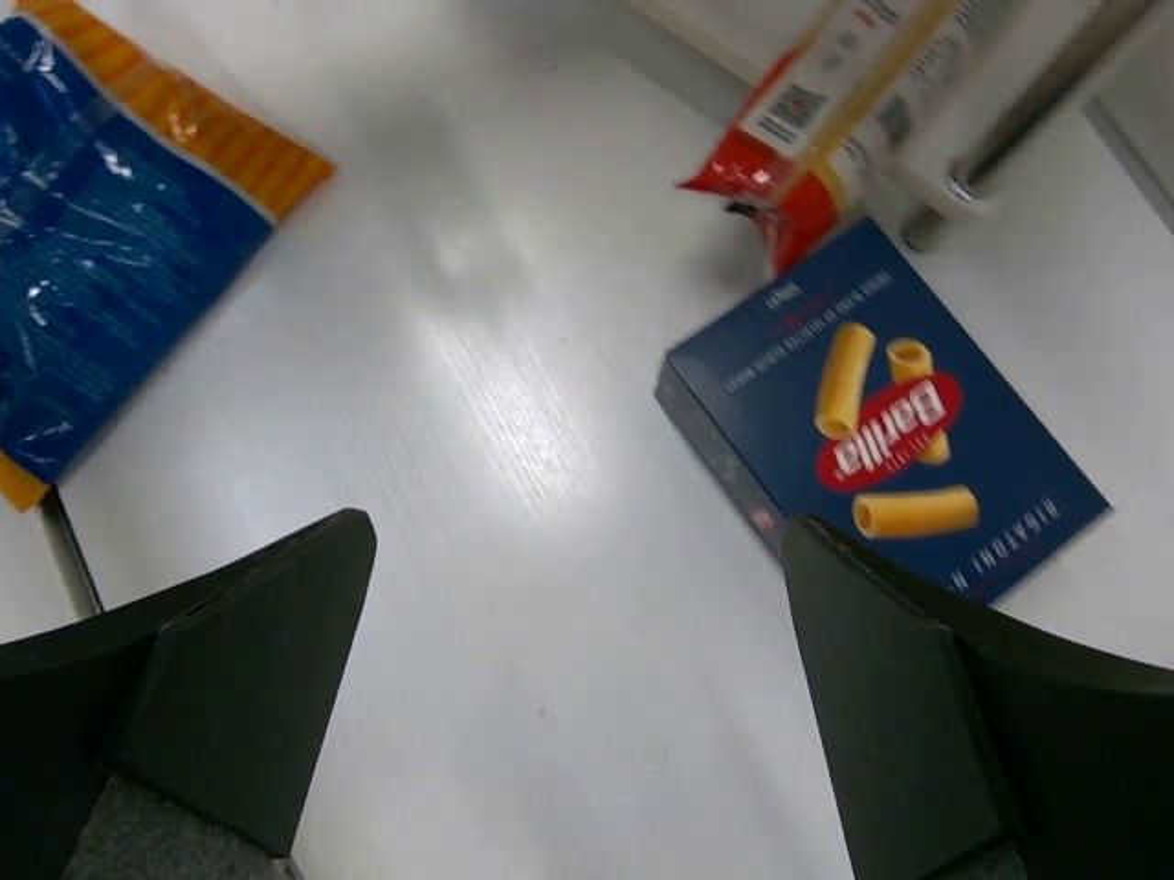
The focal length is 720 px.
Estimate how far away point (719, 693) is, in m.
0.405
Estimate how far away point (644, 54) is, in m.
0.487
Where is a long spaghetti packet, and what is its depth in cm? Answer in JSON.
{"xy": [143, 187], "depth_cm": 39.5}
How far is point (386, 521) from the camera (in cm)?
42.0
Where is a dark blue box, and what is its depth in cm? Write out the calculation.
Pixel: (927, 459)
Edges: (750, 299), (996, 595)
Span in pixels = sqrt((996 - 750)^2 + (595 - 299)^2) = 385 px
Real span: about 18.8 cm
Distance from the camera = focal length * real span / span in pixels = 720 * 18.8 / 385 = 35.2 cm
